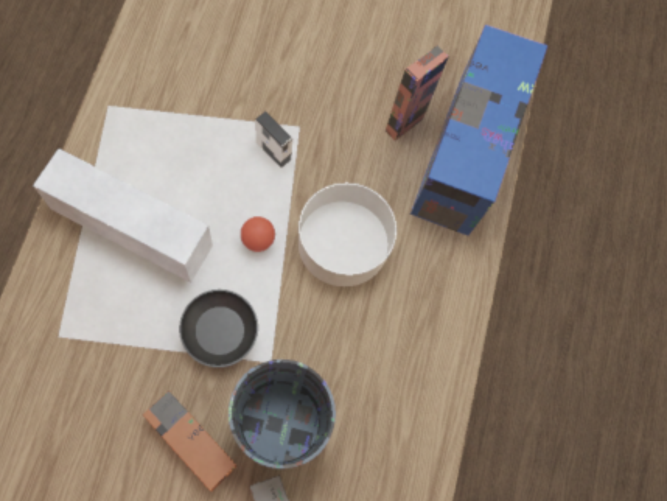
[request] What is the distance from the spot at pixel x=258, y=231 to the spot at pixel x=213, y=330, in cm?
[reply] 12.7
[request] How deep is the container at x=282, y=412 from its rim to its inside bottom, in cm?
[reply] 10.1
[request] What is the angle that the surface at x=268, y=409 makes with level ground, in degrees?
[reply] 0
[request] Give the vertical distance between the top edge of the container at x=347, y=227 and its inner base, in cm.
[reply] 5.3
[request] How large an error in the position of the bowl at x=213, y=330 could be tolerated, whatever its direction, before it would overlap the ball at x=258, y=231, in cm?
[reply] 5.5
